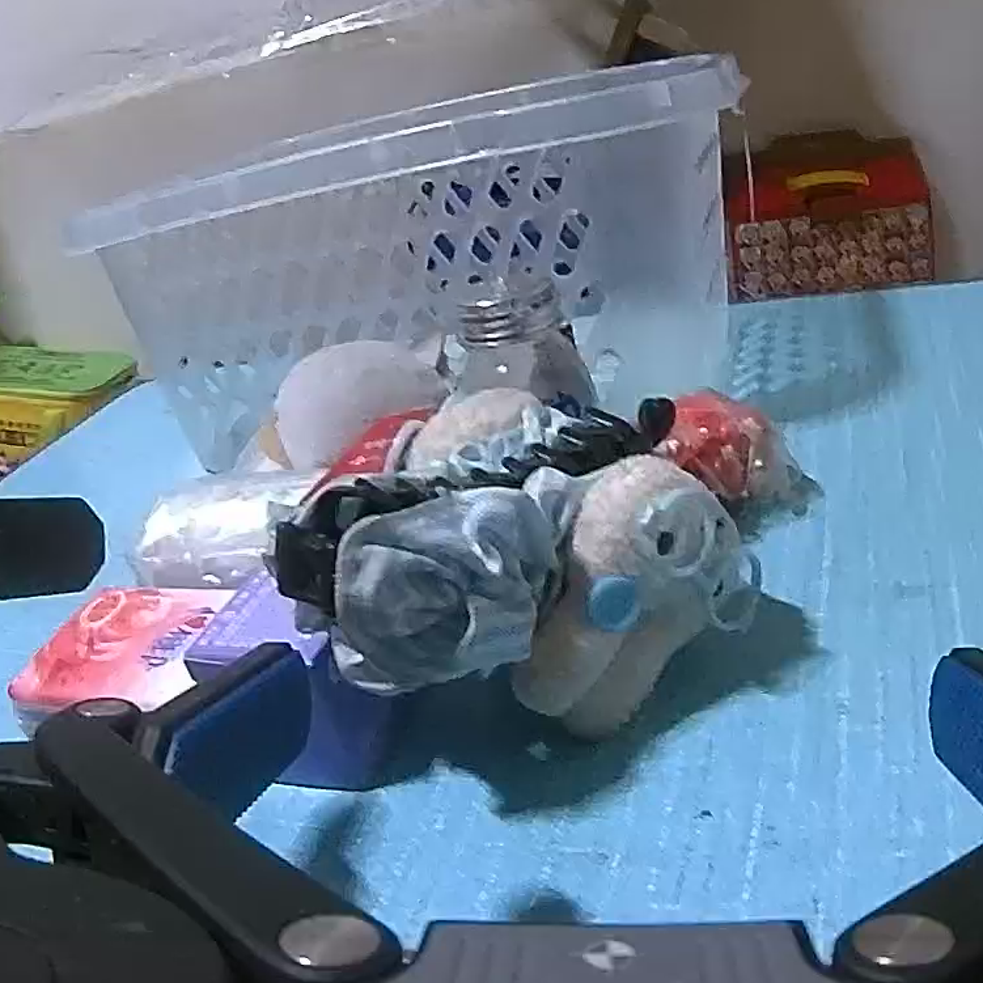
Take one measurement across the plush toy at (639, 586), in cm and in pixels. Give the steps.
True size ~ 5.5 cm
Edge pixels: (629, 719), (649, 456)
Size in the image = sqrt((649 - 629)**2 + (719 - 456)**2) = 264 px
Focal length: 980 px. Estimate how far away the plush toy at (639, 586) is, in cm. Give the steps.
Depth = focal length * true size / size in the image = 980 * 5.5 / 264 = 20.4 cm
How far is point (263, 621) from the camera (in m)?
0.198
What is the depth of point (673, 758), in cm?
19.3
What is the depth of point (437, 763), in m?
0.201
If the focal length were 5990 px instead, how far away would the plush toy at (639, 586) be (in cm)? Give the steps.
Depth = focal length * true size / size in the image = 5990 * 5.5 / 264 = 124.8 cm
